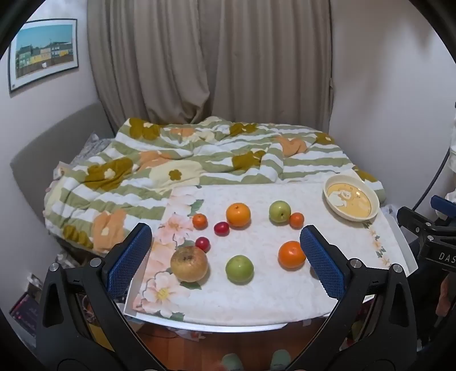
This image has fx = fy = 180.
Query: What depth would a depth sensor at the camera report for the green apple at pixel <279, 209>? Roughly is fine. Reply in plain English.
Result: Looks like 0.39 m.
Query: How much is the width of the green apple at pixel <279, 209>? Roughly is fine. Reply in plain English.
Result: Close to 0.05 m.
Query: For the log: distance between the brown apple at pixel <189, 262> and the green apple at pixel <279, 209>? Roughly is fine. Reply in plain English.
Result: About 0.23 m.
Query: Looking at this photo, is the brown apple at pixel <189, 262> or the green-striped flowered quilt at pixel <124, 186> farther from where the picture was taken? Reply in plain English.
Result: Probably the green-striped flowered quilt.
